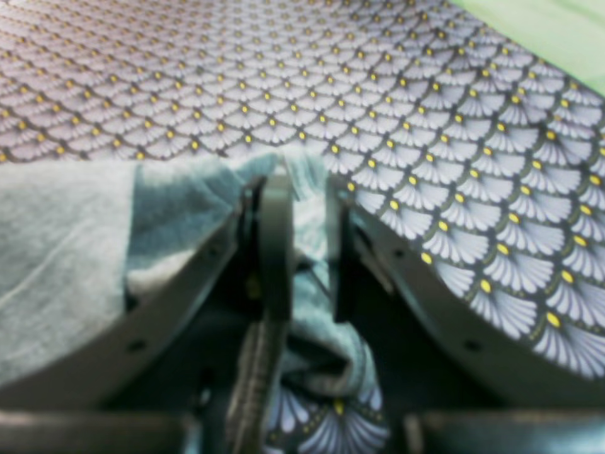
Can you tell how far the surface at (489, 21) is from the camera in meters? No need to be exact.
about 0.37 m
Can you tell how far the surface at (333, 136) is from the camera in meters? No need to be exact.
about 0.25 m
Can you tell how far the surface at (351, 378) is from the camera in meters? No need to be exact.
about 0.12 m
